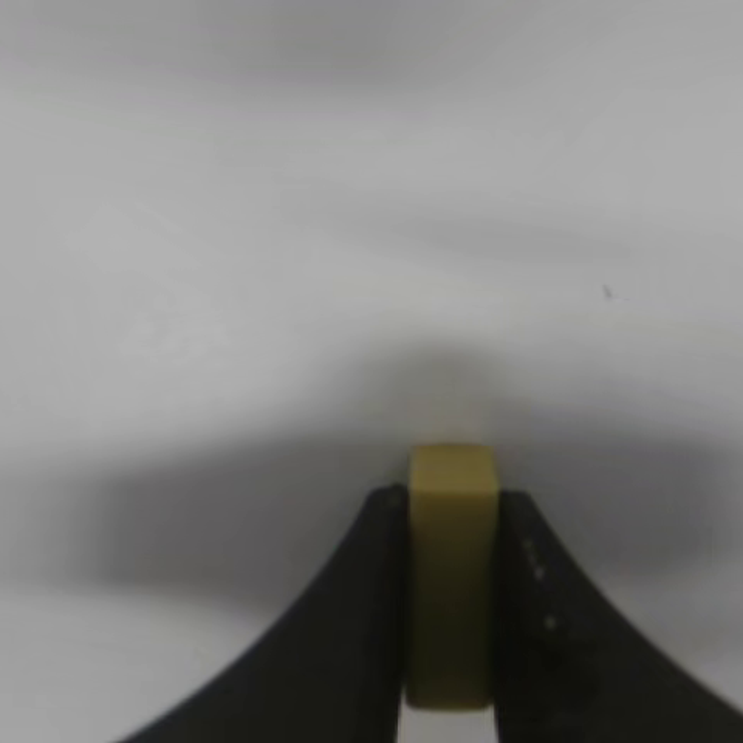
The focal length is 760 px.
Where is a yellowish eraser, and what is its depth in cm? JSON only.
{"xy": [448, 595], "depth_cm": 10.6}
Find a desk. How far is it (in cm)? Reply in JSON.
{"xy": [432, 186], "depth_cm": 11.6}
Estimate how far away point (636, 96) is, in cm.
11.5
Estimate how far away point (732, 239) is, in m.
0.12
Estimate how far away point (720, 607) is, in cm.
12.9
